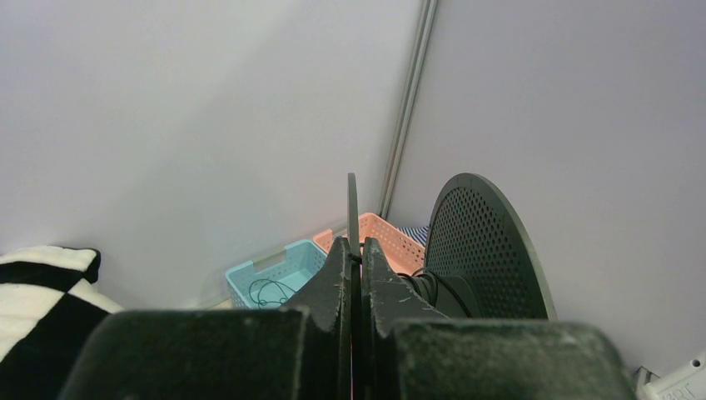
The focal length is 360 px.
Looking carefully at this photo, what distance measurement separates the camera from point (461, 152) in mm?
919

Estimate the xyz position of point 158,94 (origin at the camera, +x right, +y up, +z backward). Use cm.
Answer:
(-29.5, 15.5, -52.5)

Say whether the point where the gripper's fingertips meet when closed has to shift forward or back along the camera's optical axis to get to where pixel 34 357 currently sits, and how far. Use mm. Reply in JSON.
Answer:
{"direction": "forward", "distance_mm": 235}

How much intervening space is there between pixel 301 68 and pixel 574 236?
68.4cm

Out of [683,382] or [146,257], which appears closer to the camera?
[683,382]

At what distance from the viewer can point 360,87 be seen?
2.721 feet

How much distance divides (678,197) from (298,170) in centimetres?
74.0

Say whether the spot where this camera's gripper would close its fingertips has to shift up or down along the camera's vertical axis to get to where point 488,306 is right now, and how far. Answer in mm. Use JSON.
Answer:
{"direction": "down", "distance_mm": 29}

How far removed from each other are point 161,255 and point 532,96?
809 millimetres

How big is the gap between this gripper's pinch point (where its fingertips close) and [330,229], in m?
0.760

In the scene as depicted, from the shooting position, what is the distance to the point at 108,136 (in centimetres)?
50.2

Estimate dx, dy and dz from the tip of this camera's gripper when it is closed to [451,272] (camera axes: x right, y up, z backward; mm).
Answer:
(54, -23, -60)

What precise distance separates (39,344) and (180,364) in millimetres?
520

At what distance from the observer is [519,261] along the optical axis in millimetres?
144

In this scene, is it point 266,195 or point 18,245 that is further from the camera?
point 266,195

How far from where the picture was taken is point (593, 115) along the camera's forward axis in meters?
0.702

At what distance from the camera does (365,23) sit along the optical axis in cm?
75.7

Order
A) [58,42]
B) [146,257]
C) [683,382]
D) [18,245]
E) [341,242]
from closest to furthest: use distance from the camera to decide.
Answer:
[341,242] → [683,382] → [58,42] → [18,245] → [146,257]

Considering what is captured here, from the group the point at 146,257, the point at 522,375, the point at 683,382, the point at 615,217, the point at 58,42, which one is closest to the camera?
the point at 522,375

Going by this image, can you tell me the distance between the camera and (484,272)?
17.1 centimetres

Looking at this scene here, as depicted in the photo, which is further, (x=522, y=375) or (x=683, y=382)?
(x=683, y=382)

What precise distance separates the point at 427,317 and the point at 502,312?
0.304 feet

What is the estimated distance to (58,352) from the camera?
401 millimetres

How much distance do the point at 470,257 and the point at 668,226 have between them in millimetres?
719

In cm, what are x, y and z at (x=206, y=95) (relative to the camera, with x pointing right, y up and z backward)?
(-24.6, 16.9, -57.9)

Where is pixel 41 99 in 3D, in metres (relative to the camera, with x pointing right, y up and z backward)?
(-0.386, 0.122, -0.432)

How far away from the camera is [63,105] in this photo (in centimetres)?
45.1
